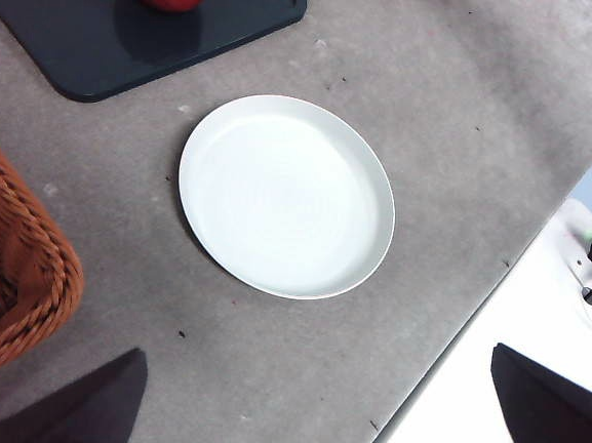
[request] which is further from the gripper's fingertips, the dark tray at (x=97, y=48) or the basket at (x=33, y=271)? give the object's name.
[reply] dark tray
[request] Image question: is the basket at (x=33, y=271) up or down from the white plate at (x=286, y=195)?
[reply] down
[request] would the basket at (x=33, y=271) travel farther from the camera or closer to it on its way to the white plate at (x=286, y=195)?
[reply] farther
